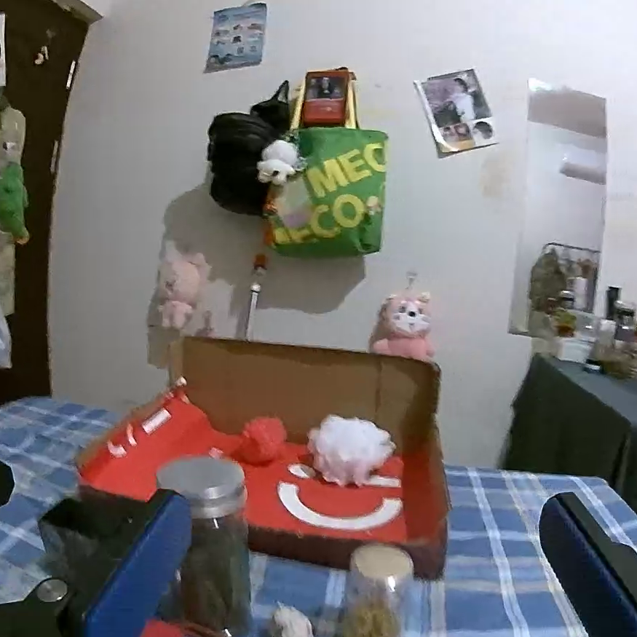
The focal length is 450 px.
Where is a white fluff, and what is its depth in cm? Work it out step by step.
Position in the image: (348, 449)
Edge pixels: (321, 475), (370, 421)
Span in pixels = √((370 - 321)² + (475 - 421)²) = 73 px
Physical span ≈ 8.6 cm
Depth = focal length · physical span / span in pixels = 450 · 8.6 / 73 = 53.0 cm
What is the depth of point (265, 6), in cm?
121.0
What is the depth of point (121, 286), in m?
1.481
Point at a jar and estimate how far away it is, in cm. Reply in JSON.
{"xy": [214, 571], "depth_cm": 25.0}
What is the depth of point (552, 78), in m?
1.206
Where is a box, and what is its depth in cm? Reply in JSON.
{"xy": [234, 383], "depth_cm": 61.2}
